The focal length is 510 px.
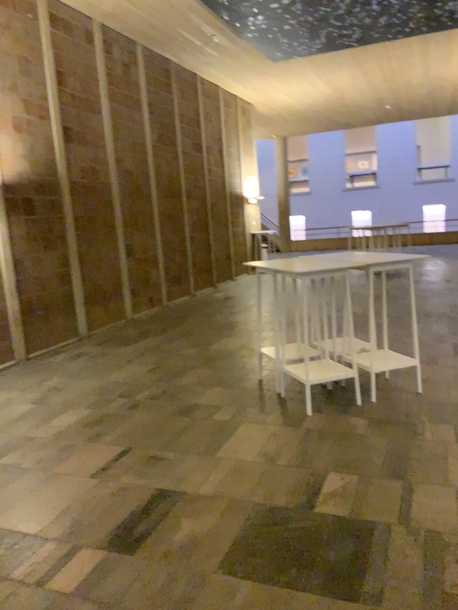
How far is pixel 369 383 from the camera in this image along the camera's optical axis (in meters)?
4.56

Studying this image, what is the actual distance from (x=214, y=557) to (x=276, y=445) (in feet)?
4.02

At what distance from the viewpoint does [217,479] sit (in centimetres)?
316

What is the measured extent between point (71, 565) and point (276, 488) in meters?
1.19

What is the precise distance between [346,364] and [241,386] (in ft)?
3.28

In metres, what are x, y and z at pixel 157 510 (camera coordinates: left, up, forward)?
(0.40, -1.20, 2.86)

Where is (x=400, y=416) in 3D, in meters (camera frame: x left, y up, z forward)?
(-1.33, -0.92, 3.90)

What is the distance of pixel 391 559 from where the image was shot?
7.62ft

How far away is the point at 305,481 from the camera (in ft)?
10.0

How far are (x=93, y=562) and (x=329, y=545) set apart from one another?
1.15 metres

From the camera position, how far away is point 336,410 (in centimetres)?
414

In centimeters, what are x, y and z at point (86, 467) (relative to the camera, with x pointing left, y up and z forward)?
(97, -115, 344)

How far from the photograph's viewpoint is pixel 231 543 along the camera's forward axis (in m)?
2.52

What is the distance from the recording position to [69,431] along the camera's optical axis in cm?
407

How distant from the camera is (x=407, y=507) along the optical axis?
106 inches

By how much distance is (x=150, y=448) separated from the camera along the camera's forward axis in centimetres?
367
